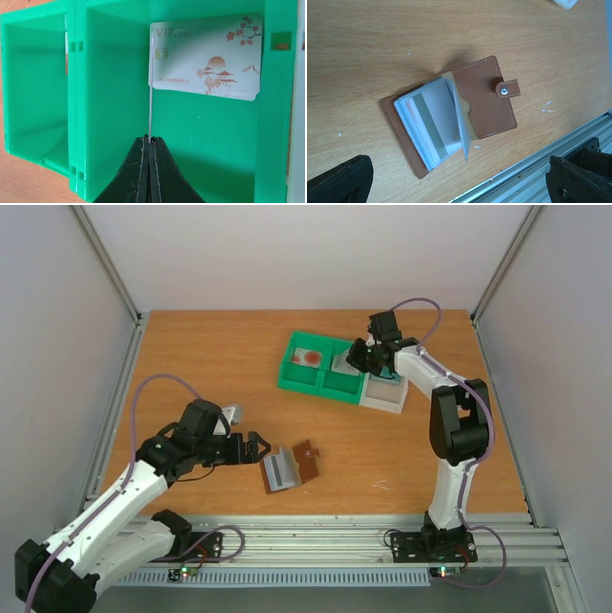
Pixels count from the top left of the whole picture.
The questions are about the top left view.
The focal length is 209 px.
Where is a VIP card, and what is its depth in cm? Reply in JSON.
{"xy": [207, 57], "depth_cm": 15.3}
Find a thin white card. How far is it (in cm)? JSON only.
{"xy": [151, 108], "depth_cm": 19.1}
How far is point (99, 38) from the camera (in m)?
0.141
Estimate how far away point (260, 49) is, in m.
0.133
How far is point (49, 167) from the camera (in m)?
0.232
